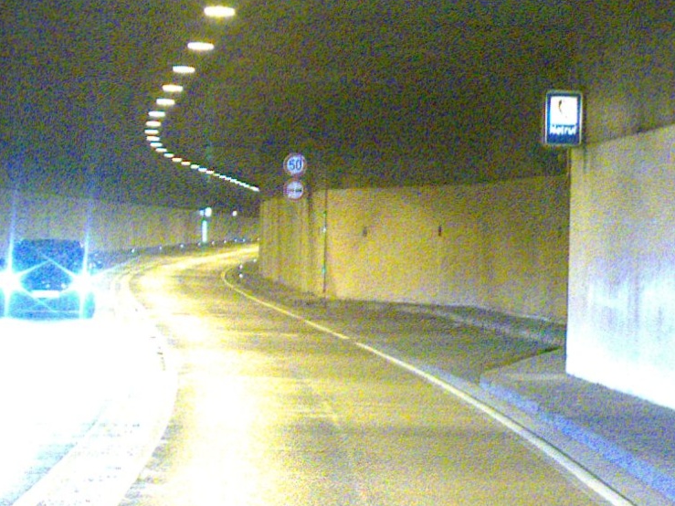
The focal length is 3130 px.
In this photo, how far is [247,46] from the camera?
55.5m

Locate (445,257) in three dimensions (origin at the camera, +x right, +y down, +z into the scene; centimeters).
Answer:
(239, 9, 6958)

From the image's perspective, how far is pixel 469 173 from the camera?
68103 mm

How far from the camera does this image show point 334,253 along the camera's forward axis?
80.0m

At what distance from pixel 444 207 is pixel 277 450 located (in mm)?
46831

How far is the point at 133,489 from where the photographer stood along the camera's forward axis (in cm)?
1896

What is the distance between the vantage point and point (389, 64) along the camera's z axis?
62944 millimetres

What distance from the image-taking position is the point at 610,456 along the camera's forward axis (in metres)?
23.1

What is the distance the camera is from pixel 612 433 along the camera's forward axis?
25.7m

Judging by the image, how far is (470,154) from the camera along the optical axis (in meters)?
68.1

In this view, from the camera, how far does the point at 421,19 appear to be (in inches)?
1935

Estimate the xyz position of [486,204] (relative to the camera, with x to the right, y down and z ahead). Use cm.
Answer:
(319, -104, 6706)

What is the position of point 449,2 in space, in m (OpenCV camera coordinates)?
(1.62, -3.60, 45.40)
